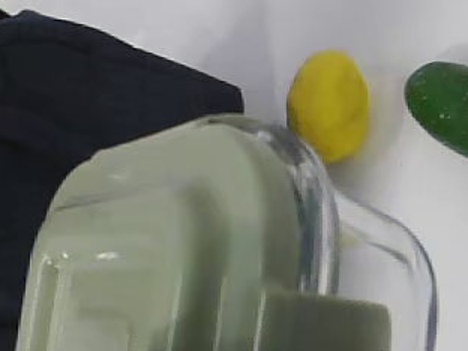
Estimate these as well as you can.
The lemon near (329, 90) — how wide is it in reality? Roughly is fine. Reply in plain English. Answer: For the lemon near (329, 90), the width is 5 centimetres.
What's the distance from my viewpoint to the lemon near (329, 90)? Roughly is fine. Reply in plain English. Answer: The lemon near (329, 90) appears at a camera distance of 43 centimetres.
